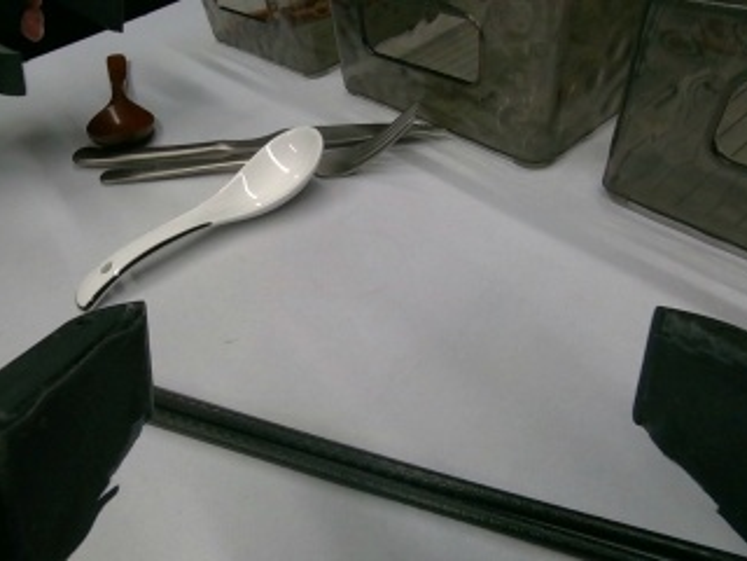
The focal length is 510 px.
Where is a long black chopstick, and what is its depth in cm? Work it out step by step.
Location: (549, 524)
Edges: (440, 513), (450, 477)
Size in pixels = sqrt((450 - 440)**2 + (513 - 477)**2) = 37 px
Real size ~ 1.0 cm
Distance from the camera = focal length * real size / size in pixels = 510 * 1.0 / 37 = 13.8 cm
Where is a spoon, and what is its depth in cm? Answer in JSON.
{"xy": [274, 176], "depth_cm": 24.2}
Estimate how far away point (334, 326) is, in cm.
19.1
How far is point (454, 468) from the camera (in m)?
0.15
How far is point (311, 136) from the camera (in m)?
0.25
